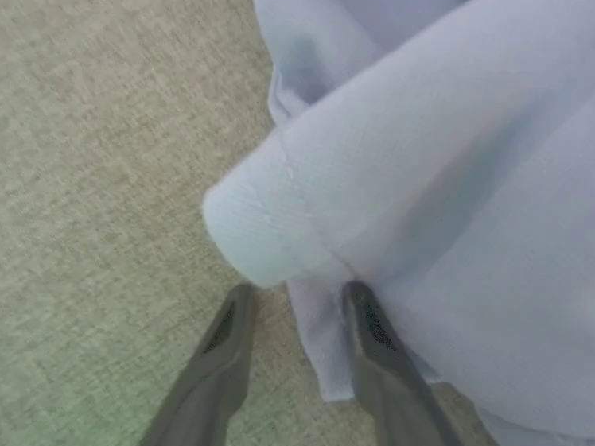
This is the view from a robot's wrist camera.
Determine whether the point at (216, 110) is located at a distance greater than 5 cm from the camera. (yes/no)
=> Yes.
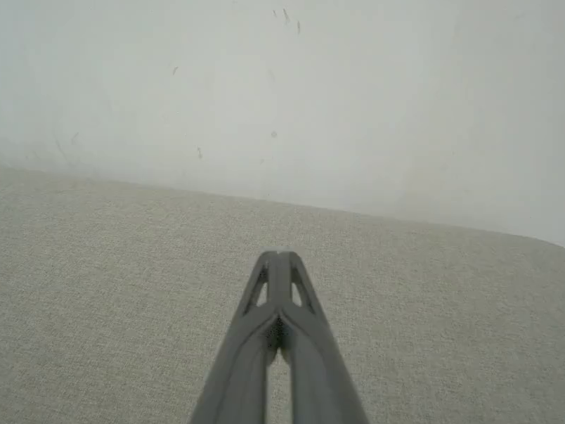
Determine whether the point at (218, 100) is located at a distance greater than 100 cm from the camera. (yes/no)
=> No.
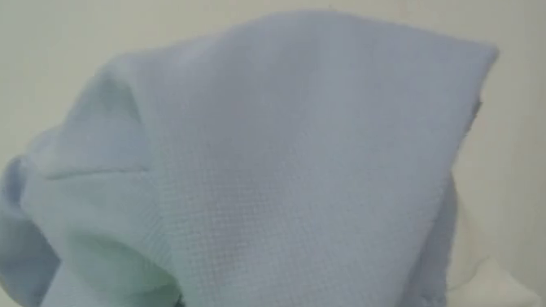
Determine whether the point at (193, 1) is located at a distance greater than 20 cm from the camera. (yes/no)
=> Yes.
